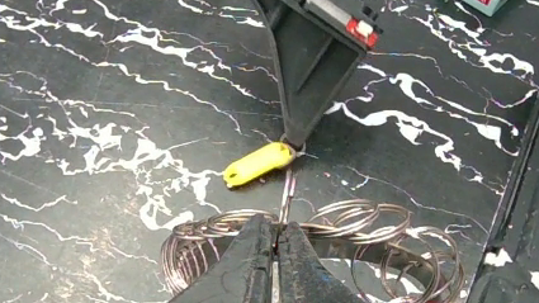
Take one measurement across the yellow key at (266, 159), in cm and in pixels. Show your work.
Real span ≈ 5.2 cm
Edges: (223, 178), (292, 148)
Span in the image = sqrt((292 - 223)^2 + (178 - 148)^2) = 75 px
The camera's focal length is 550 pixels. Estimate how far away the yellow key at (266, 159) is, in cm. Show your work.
Depth = focal length * real span / span in the image = 550 * 5.2 / 75 = 38.1 cm
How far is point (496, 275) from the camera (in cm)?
35.6
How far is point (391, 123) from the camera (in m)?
0.42
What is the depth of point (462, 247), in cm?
36.4
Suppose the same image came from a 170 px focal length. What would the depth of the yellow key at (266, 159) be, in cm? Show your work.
Depth = focal length * real span / span in the image = 170 * 5.2 / 75 = 11.8 cm
